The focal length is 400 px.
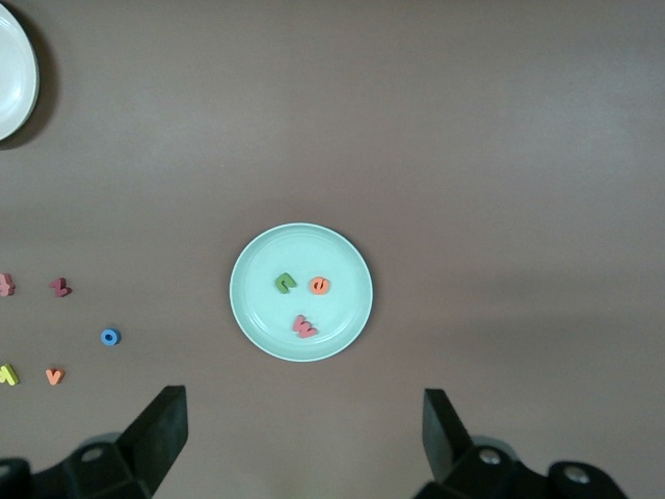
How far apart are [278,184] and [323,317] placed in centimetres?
20.0

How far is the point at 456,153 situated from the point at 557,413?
41.7cm

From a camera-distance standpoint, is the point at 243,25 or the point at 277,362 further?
the point at 277,362

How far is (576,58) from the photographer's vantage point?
20.50 inches

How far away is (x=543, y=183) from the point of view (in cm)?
54.8

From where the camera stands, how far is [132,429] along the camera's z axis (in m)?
0.118

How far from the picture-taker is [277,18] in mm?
526

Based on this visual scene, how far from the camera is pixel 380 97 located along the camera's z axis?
538mm

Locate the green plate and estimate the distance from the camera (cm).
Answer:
(338, 255), 56.7 cm

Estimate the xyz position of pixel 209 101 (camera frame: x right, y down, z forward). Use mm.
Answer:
(-172, -205, 547)

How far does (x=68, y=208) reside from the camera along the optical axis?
0.579 meters

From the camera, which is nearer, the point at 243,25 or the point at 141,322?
the point at 243,25

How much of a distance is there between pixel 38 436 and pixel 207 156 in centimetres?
52.9

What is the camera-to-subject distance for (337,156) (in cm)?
55.3

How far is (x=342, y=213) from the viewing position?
565mm

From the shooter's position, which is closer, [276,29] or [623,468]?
[276,29]

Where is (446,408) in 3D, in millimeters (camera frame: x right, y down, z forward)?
(36, 51, 130)

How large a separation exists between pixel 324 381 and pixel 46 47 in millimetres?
610
